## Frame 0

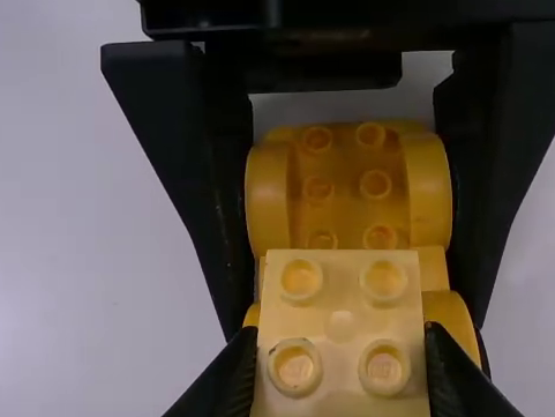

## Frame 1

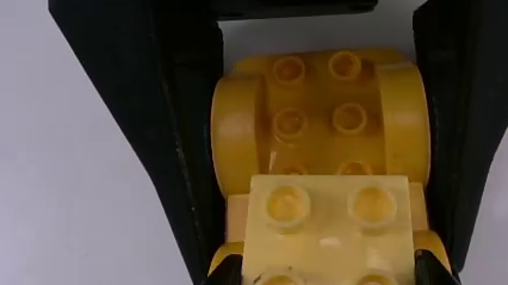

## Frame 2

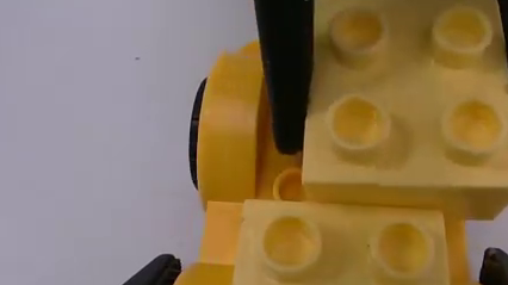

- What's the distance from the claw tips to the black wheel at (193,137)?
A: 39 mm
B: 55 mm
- A
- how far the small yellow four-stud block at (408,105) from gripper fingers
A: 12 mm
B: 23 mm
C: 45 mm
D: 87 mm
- C
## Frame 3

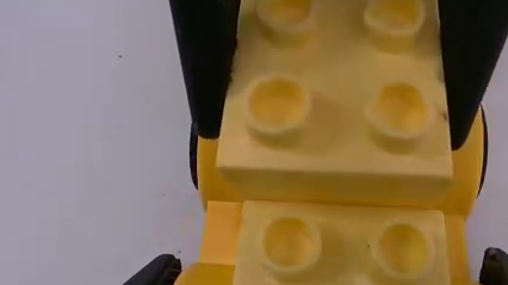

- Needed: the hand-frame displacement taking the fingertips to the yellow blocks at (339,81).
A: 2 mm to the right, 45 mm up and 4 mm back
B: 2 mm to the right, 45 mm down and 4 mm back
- A
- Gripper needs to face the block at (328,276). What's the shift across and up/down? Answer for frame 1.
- 0 mm to the right and 9 mm up.
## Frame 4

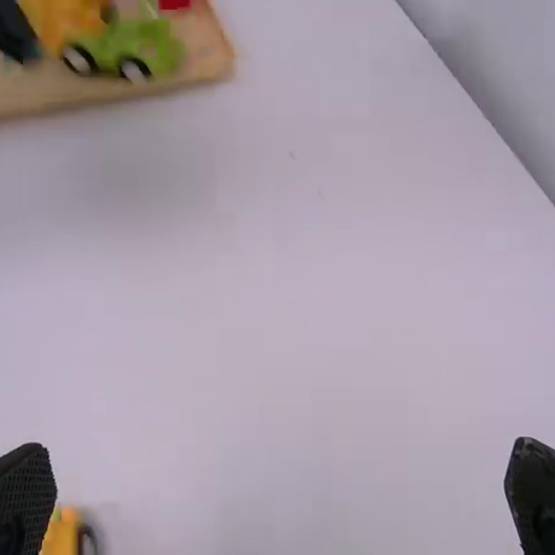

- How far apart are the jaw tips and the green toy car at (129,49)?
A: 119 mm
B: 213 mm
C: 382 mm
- C
